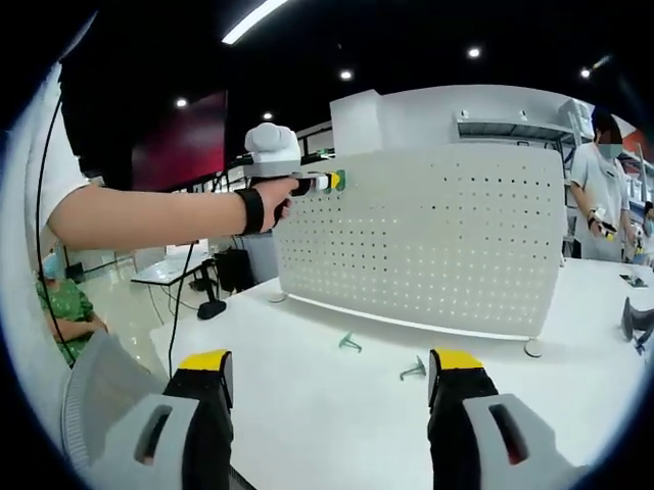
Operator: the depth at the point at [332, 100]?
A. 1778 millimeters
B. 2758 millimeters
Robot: B
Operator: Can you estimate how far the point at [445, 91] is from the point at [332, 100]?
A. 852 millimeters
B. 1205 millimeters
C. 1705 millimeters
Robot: C
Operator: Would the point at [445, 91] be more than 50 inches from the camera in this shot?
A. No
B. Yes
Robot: B
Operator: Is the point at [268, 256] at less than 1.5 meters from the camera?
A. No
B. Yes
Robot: A
